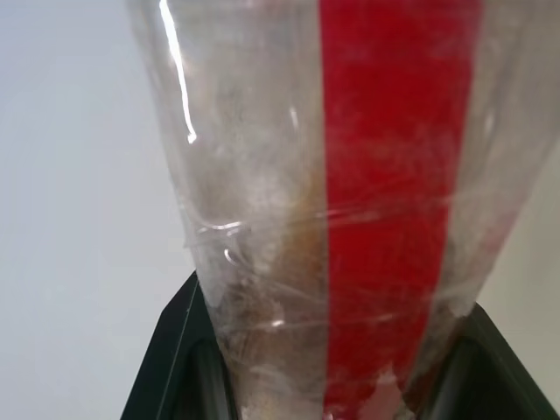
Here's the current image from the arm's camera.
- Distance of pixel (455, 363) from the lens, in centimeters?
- 6.9 cm
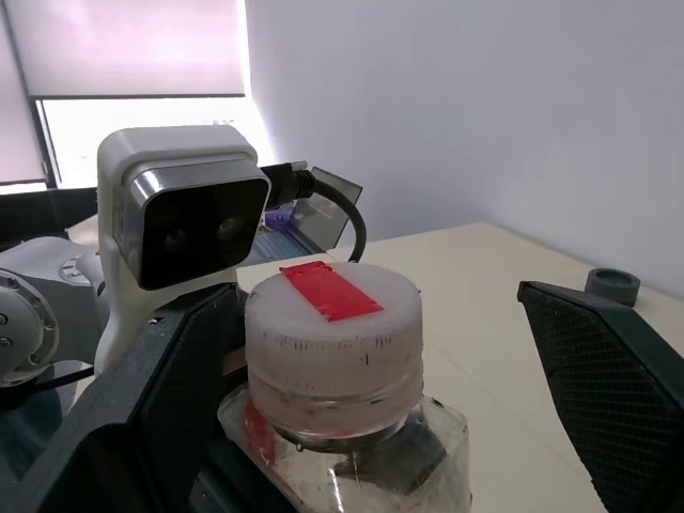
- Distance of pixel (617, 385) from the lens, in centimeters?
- 6.8 cm
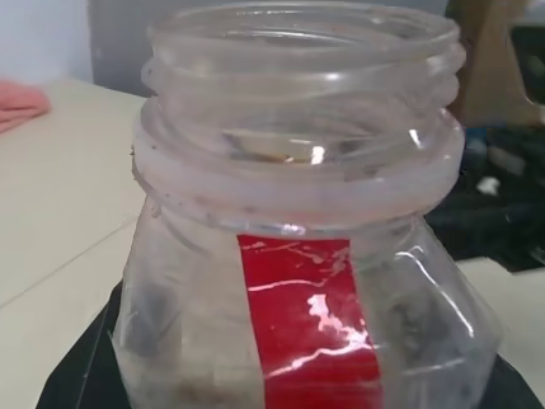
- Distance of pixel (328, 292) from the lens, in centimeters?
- 6.2 cm
